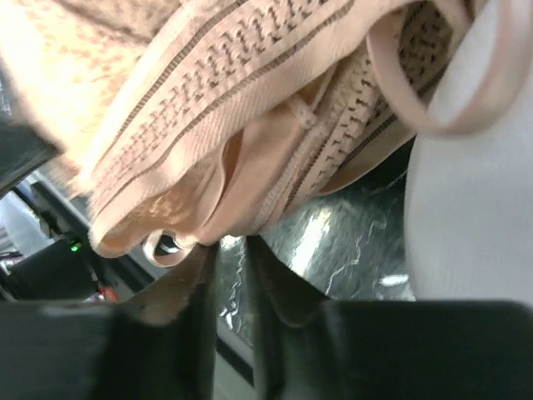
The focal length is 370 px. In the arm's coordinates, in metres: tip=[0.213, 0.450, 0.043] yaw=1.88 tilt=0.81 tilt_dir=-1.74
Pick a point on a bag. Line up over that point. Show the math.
Bag: at (205, 113)
Going straight down, the gripper lands at: (276, 207)
Offset right in the picture ≈ 0.017 m (measured parallel to the ground, though from here the point appears left of the landing spot)
Offset up in the picture ≈ 0.062 m
Picture right, in the arm's axes = (cos(yaw), sin(yaw)) = (cos(1.88), sin(1.88)) = (-0.304, 0.953)
Picture up, in the arm's axes = (-sin(yaw), cos(yaw)) = (-0.953, -0.304)
Move = offset right × picture right + offset up × picture up = 0.017 × (-0.304, 0.953) + 0.062 × (-0.953, -0.304) = (-0.064, -0.003) m
New position = tip + move = (0.213, 0.450) + (-0.064, -0.003) = (0.149, 0.447) m
Length of the move = √((-0.064)² + (-0.003)²) = 0.064 m
Lined up to begin with (within 0.02 m)? 0.064 ≥ 0.02, so no
